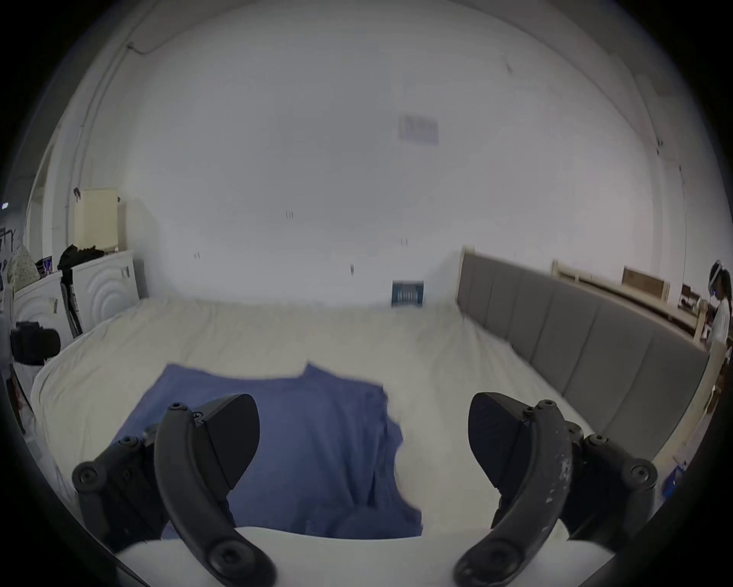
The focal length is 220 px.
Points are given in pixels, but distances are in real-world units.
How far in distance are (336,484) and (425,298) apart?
1.064 m

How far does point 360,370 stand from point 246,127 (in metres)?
1.366

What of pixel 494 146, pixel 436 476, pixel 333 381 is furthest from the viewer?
pixel 494 146

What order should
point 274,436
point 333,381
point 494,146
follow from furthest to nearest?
point 494,146 > point 333,381 > point 274,436

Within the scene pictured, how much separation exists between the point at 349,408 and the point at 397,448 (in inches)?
5.45

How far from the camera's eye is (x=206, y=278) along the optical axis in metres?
1.101

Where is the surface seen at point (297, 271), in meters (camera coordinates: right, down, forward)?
(-0.375, -0.121, 1.132)

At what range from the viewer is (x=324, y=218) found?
1.066 meters

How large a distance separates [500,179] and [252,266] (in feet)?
5.083

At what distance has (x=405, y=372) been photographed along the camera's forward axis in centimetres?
57.4

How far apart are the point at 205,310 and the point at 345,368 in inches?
32.50

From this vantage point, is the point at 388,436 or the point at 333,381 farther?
the point at 333,381

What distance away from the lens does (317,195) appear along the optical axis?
3.375 ft

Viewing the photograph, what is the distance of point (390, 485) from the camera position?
270mm

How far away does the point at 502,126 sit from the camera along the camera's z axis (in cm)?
92.3

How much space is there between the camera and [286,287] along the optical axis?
1150mm

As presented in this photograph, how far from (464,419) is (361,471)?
9.75 inches

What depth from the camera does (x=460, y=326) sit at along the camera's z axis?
85.0 centimetres

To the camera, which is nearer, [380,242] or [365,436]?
[365,436]

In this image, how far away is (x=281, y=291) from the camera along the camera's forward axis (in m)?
1.153

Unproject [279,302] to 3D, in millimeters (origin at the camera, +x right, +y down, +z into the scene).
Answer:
(-493, 45, 1163)

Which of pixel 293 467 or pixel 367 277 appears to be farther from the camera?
pixel 367 277

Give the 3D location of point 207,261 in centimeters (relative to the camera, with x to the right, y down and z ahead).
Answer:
(-96.2, -19.5, 107.6)
